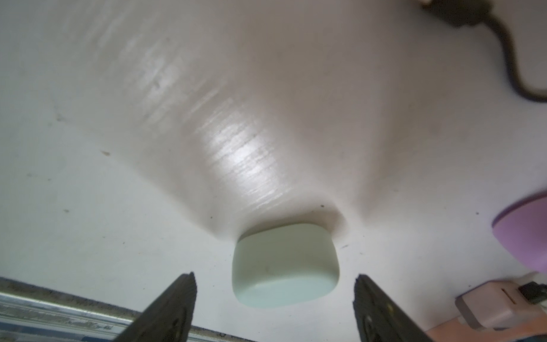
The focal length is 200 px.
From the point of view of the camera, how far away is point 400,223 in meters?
0.117

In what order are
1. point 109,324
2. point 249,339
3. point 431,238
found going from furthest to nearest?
point 249,339 → point 109,324 → point 431,238

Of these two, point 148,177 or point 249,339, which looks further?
point 249,339

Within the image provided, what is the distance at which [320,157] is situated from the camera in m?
0.083

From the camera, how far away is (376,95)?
0.225 feet

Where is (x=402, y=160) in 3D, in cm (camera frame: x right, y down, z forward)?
(5.7, -0.4, 8.7)

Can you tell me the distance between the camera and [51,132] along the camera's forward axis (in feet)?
0.227

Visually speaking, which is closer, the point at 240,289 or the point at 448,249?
the point at 240,289

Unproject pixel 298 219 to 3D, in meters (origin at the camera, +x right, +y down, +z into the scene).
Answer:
(0.014, 0.025, 0.108)

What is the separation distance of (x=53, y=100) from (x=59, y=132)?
0.012 m

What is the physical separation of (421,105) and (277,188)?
0.063 metres

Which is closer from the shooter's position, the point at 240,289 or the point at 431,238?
the point at 240,289

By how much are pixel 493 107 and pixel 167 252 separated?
0.168m

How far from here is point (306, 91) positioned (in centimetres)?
6.6

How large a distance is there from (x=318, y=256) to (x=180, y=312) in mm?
64

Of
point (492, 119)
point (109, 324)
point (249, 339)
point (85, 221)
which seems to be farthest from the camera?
point (249, 339)

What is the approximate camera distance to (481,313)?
0.616ft

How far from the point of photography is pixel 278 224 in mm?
110

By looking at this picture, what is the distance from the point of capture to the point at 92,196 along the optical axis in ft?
0.291

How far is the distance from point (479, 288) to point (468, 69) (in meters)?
0.234

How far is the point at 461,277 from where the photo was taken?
0.585ft

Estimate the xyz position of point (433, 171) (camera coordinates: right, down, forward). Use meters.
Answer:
(0.075, 0.000, 0.092)

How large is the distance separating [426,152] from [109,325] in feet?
0.909
